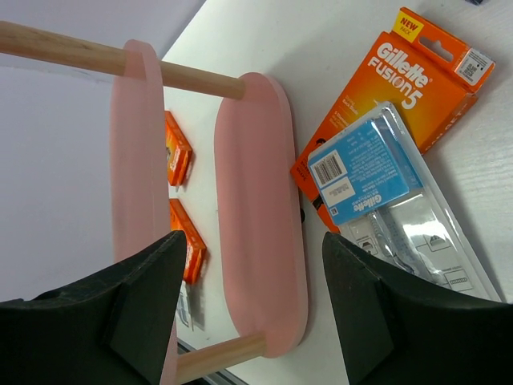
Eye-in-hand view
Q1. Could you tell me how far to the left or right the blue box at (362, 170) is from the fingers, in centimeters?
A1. To be in line with the blue box at (362, 170), the fingertips should slide 9.6 centimeters right.

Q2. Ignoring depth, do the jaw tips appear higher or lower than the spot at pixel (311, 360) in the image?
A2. In the image, the jaw tips appear higher than the spot at pixel (311, 360).

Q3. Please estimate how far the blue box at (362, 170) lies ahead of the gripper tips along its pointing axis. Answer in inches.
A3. To be level with the blue box at (362, 170), the gripper must still advance 4.3 inches.

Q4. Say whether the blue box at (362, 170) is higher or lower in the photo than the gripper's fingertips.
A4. The blue box at (362, 170) is higher in the photo.

